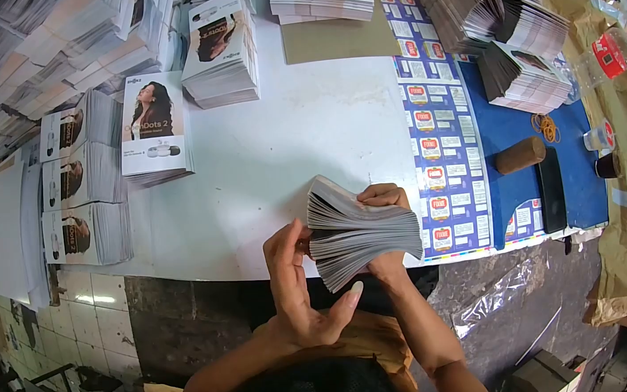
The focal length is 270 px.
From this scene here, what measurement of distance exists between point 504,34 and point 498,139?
207 millimetres

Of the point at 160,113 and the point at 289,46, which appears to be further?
the point at 289,46

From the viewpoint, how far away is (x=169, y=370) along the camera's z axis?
42.52 inches

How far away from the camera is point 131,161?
320mm

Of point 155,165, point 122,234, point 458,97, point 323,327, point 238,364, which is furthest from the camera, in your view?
point 458,97

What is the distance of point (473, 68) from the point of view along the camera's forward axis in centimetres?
42.4

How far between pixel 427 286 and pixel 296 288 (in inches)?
17.55

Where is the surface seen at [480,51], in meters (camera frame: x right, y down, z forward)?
(0.330, -0.276, 0.396)

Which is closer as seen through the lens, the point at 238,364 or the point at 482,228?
the point at 238,364

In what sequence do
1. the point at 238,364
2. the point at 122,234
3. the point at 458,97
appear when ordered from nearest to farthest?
the point at 238,364 < the point at 122,234 < the point at 458,97

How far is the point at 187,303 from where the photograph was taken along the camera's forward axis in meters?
1.14

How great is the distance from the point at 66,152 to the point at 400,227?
55.7 centimetres

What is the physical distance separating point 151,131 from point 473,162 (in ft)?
1.71

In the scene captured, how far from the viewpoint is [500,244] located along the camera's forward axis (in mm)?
391

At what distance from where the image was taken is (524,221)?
0.39 m

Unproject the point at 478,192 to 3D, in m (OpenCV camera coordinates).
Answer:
(0.284, -0.009, 0.403)

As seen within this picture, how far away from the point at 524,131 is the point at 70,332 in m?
2.40

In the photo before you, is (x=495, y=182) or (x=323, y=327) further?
(x=495, y=182)

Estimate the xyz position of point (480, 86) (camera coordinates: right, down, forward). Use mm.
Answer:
(328, -210, 421)

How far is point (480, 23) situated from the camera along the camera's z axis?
35.0 cm

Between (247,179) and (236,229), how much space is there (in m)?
0.08

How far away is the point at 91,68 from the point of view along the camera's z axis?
0.28 m

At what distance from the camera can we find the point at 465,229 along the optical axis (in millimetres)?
396
